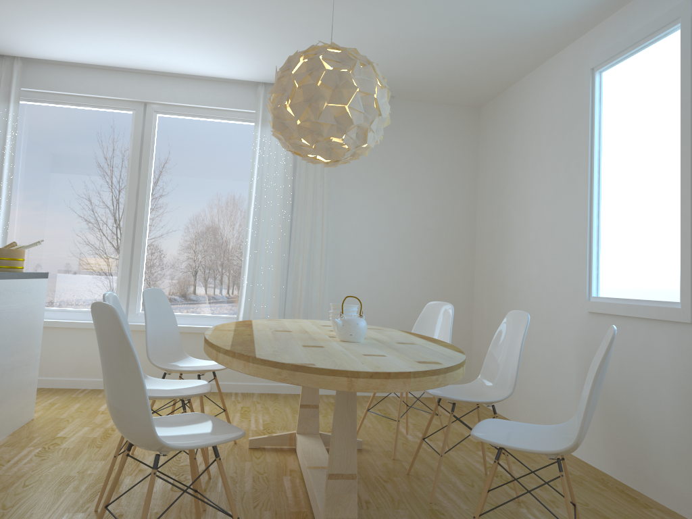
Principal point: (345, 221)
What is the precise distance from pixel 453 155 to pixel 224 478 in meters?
4.16

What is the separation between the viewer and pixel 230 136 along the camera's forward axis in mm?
5386

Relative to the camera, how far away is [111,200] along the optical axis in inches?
204

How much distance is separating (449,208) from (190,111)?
2.51 m

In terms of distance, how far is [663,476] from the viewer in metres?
2.94

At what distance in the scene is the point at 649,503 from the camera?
293 cm

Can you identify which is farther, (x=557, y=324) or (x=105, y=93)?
(x=105, y=93)

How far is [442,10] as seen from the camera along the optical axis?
371 cm

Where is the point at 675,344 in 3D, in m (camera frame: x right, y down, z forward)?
(1.61, 0.60, 2.92)

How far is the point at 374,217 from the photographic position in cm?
544

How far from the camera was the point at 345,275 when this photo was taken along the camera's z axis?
5354mm

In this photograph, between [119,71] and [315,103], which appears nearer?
[315,103]

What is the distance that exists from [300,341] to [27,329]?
79.8 inches

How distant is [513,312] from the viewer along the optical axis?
320cm

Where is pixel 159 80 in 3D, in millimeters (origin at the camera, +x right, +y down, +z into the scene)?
(-1635, -1234, 5234)

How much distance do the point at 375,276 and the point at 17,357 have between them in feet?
9.51

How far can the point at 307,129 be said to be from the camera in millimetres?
2872

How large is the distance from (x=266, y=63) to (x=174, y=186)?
54.2 inches

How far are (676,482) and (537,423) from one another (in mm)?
1380

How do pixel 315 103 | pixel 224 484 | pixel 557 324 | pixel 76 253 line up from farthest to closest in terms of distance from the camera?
1. pixel 76 253
2. pixel 557 324
3. pixel 315 103
4. pixel 224 484

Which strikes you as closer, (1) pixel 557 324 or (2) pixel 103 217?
(1) pixel 557 324

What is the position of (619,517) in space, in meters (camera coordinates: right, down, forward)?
(1.25, 1.35, 2.74)

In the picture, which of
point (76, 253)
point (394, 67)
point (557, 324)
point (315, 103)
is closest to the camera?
point (315, 103)
